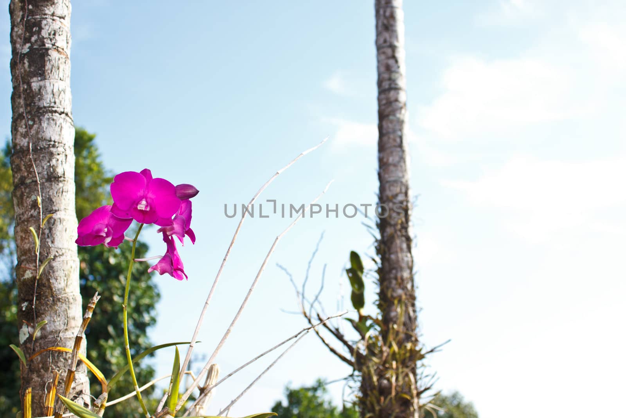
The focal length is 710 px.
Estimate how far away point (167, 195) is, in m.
0.691
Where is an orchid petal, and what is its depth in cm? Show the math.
Position in the image: (162, 197)
Edge pixels: (153, 178), (171, 216)
Apparent size = √((171 − 153)² + (216 − 178)²) = 42 px
Actual size ≈ 4.0 cm
Distance from the camera = focal length × actual size ÷ apparent size = 710 × 4.0 ÷ 42 = 67.6 cm
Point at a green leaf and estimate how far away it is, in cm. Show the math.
Position in the image: (139, 358)
Edge pixels: (109, 380), (198, 341)
Apparent size = √((198 − 109)² + (380 − 341)²) = 97 px
Actual size ≈ 9.6 cm
Distance from the camera = focal length × actual size ÷ apparent size = 710 × 9.6 ÷ 97 = 70.3 cm
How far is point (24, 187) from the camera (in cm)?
84.4
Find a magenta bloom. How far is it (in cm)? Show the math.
Position in the image: (143, 197)
Edge pixels: (111, 190), (180, 205)
Apparent size = √((180 − 111)² + (205 − 190)²) = 71 px
Actual size ≈ 6.8 cm
Distance from the camera = focal length × actual size ÷ apparent size = 710 × 6.8 ÷ 71 = 68.0 cm
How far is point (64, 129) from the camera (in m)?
0.867
